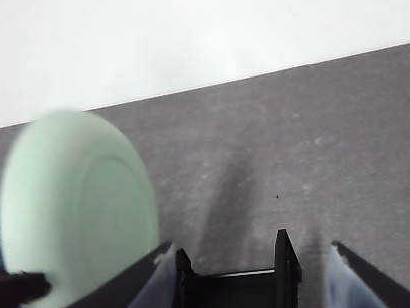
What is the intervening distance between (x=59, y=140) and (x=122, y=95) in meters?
0.548

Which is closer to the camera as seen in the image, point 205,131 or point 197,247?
point 197,247

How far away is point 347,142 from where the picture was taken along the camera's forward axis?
0.601 metres

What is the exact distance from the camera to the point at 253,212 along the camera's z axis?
57.1 cm

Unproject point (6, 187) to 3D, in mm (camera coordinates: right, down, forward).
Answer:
(-128, 22, 310)

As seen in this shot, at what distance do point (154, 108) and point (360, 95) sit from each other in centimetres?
36.3

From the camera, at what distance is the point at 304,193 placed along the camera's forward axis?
1.851 feet

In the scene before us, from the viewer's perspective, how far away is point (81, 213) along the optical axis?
33.0 centimetres

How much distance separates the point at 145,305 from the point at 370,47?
0.726m

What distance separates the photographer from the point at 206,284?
0.502m

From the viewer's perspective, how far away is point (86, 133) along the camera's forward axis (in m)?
0.359

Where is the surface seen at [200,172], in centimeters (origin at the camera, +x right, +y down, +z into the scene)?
(-0.6, 2.7, 66.3)

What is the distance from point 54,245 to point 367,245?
326 millimetres

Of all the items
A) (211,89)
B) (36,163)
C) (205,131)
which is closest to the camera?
(36,163)

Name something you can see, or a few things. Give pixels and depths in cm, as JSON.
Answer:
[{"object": "green plate", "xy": [78, 201], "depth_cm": 33.0}]

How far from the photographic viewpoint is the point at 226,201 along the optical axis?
60.3cm

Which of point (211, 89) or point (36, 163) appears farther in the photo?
point (211, 89)

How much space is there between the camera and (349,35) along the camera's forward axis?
2.385 feet
